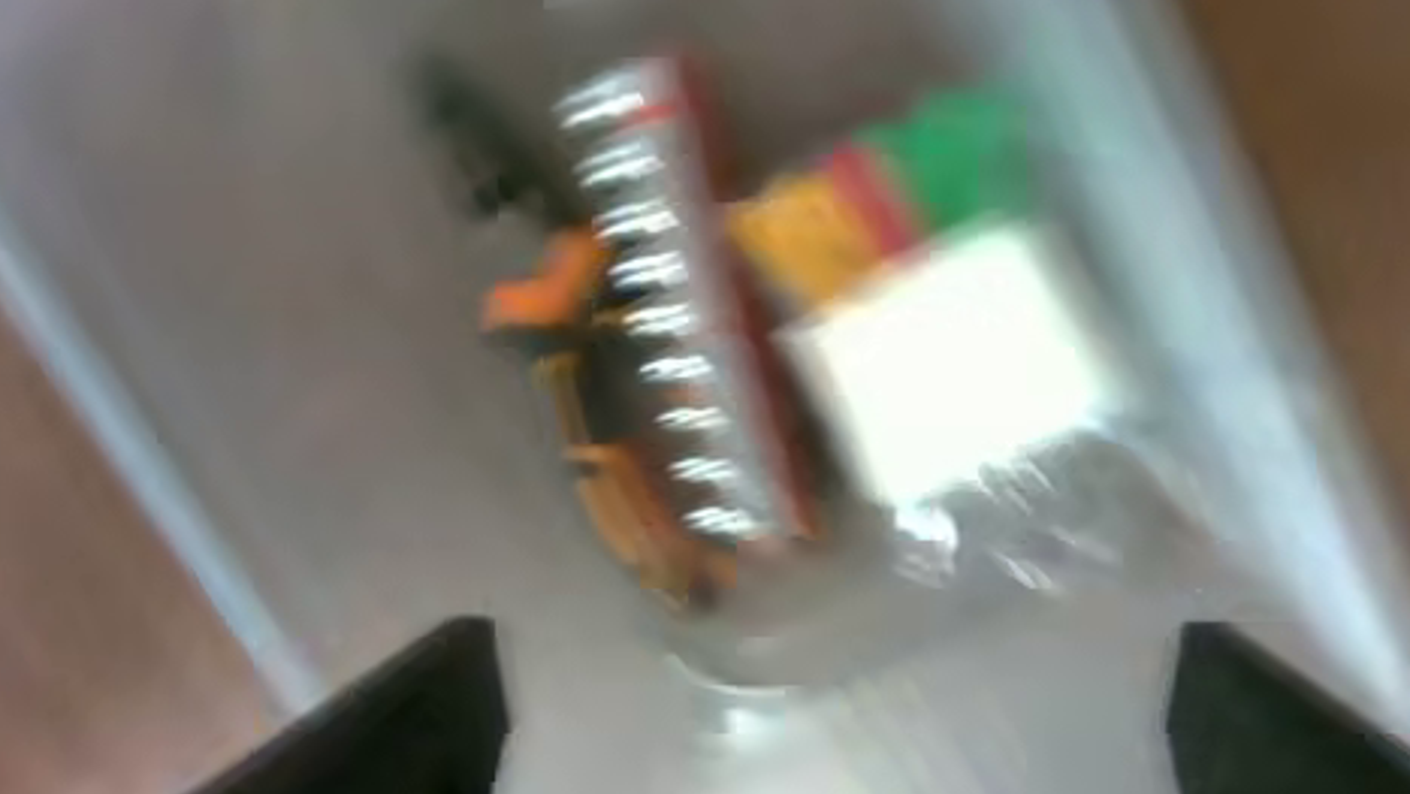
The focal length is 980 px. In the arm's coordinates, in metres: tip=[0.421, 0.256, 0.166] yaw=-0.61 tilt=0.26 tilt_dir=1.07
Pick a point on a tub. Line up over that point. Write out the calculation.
Tub: pixel (140, 128)
Going straight down, the gripper lands at: (844, 347)
Offset right in the image ≈ -0.198 m
Offset up in the image ≈ 0.052 m
Image right, in the arm's axes = (cos(yaw), sin(yaw)) = (cos(-0.61), sin(-0.61)) = (0.820, -0.573)
Image up, in the arm's axes = (-sin(yaw), cos(yaw)) = (0.573, 0.820)
Move = offset right × image right + offset up × image up = -0.198 × (0.820, -0.573) + 0.052 × (0.573, 0.820) = (-0.133, 0.156) m
New position = tip + move = (0.421, 0.256) + (-0.133, 0.156) = (0.288, 0.412) m
Length of the move = √((-0.133)² + 0.156²) = 0.205 m
Lined up to begin with (within 0.02 m)? 0.205 ≥ 0.02, so no
